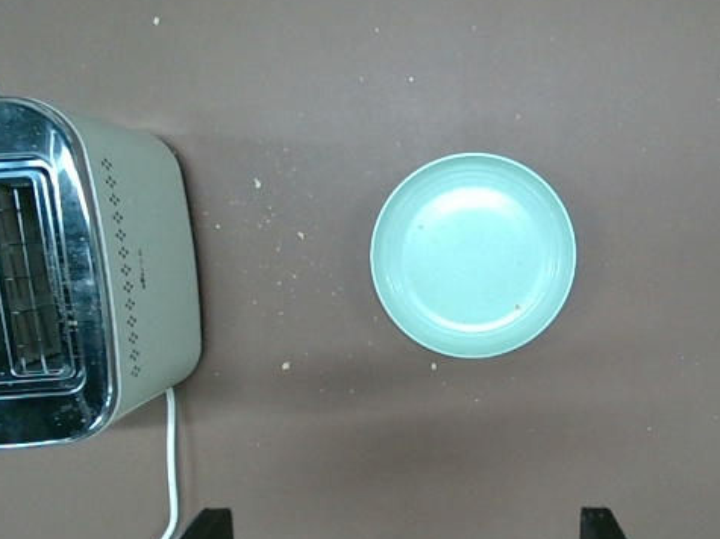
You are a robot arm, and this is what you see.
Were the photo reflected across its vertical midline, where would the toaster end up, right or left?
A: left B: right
B
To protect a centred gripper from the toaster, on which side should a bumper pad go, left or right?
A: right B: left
B
